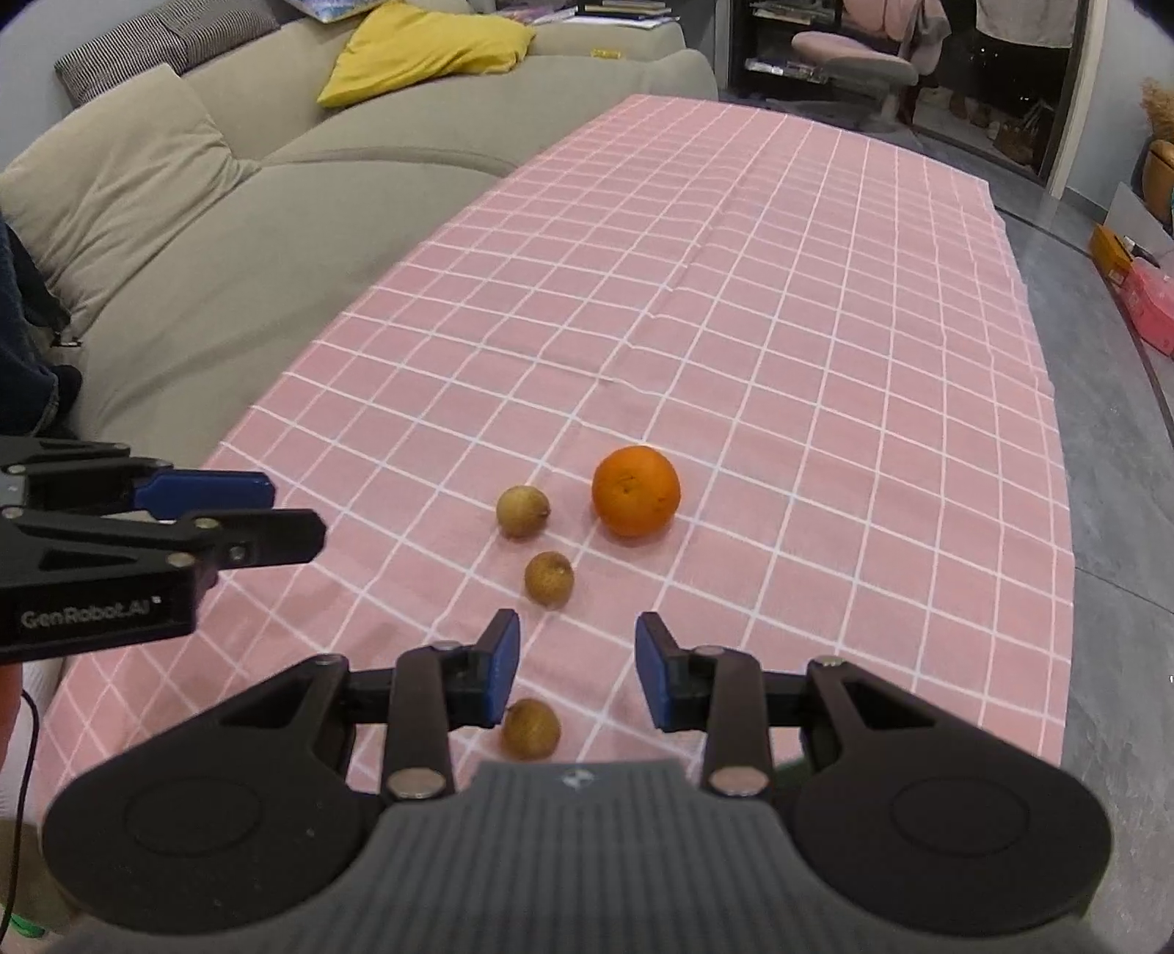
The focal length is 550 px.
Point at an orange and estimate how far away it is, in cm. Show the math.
Pixel: (633, 488)
Endpoints: (625, 448), (646, 534)
Size in the image = sqrt((646 - 625)^2 + (534 - 448)^2) = 89 px
True size: about 4.3 cm
Distance from the camera = focal length * true size / size in the image = 550 * 4.3 / 89 = 26.6 cm
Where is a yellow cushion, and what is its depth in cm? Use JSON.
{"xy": [405, 44], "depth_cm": 86.8}
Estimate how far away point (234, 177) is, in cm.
68.5
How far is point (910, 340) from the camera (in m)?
0.36
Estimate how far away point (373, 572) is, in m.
0.28
